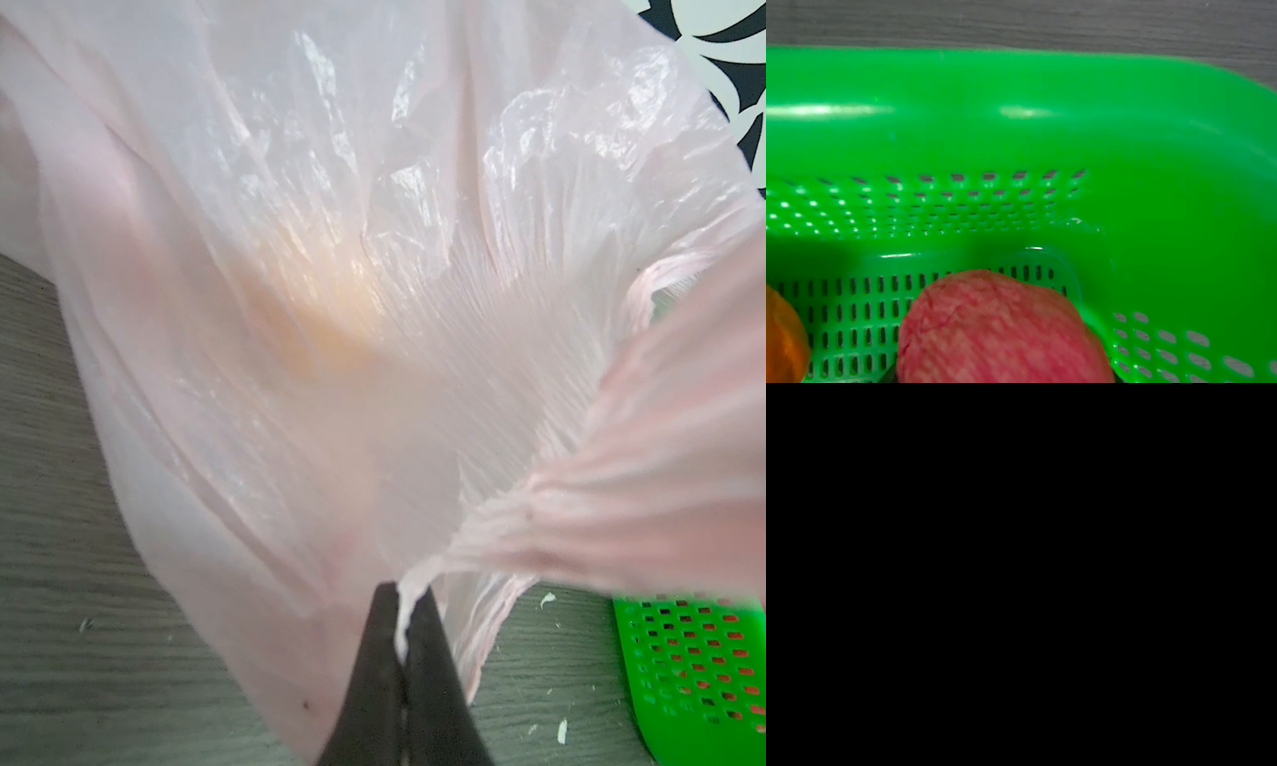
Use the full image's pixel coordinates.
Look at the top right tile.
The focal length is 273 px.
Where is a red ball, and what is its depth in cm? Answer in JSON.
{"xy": [1002, 351], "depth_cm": 6.7}
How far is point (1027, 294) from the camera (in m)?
0.079
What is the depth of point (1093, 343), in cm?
7.4
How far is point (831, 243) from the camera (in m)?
0.117
